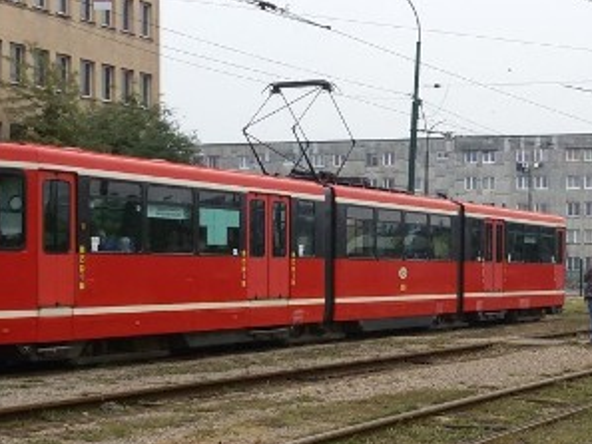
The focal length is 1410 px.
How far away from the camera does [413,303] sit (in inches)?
1129

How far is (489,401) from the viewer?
14.9 metres

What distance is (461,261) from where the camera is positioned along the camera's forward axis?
30.8 m

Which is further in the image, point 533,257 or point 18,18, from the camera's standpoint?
point 18,18

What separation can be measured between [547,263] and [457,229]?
267 inches

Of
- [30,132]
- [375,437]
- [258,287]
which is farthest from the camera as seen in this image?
[30,132]

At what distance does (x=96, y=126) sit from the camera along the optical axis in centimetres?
5095

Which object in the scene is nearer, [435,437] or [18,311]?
[435,437]

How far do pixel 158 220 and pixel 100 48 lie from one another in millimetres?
39939

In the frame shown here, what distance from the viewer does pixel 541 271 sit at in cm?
3611

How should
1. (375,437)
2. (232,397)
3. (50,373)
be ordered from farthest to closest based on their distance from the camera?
(50,373) → (232,397) → (375,437)

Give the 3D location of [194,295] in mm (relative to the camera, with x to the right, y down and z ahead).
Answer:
(-1480, 1094, 21142)

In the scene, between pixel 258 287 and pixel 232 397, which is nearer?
pixel 232 397

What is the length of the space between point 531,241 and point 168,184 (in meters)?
16.6

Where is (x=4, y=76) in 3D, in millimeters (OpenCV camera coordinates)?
(-10675, -5355, 54352)

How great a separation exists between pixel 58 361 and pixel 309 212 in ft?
19.9

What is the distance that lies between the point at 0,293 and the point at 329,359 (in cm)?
563

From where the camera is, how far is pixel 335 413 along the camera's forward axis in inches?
550

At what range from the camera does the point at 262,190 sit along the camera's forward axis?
23.0 metres

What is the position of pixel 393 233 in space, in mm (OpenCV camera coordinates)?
(1918, 235, 27748)

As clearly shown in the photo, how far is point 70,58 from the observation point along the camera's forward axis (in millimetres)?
57249

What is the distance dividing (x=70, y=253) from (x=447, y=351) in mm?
7116

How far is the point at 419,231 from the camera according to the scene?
94.8ft
